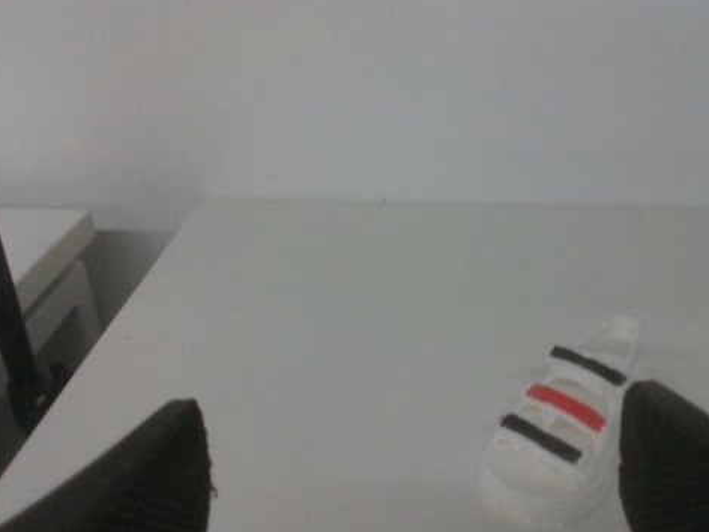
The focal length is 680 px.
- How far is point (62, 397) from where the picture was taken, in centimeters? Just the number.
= 40.3
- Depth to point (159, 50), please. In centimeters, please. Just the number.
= 60.7
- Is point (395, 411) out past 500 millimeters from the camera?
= No
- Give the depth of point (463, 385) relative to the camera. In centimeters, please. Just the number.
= 39.1
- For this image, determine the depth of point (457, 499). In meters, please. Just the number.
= 0.316
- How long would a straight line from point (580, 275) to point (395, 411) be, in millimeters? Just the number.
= 208
